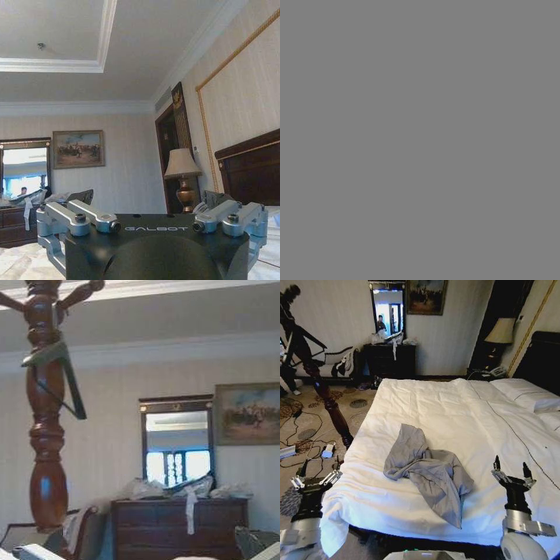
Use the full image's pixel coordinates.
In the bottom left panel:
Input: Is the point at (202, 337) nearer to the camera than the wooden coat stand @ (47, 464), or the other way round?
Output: wooden coat stand @ (47, 464)
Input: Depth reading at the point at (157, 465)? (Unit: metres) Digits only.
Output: 3.73
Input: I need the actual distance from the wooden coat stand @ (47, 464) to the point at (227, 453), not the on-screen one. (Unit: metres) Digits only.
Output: 3.12
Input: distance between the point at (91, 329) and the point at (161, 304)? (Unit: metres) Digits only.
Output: 0.77
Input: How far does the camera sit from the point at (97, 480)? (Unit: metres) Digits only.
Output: 3.82
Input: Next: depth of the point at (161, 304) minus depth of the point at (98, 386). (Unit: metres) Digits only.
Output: -0.79
